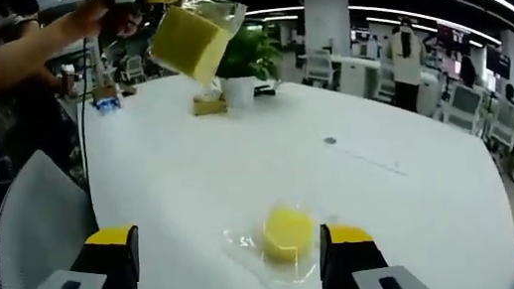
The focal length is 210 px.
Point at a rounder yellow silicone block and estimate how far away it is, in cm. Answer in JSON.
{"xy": [289, 228], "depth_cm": 26.4}
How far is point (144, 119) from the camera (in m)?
0.838
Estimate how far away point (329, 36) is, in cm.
454.1
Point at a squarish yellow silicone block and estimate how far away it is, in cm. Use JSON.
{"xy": [190, 42], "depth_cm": 22.5}
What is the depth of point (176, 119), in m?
0.806
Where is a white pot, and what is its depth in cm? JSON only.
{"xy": [238, 89], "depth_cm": 82.1}
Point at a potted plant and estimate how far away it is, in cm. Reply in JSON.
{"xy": [251, 57], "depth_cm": 76.3}
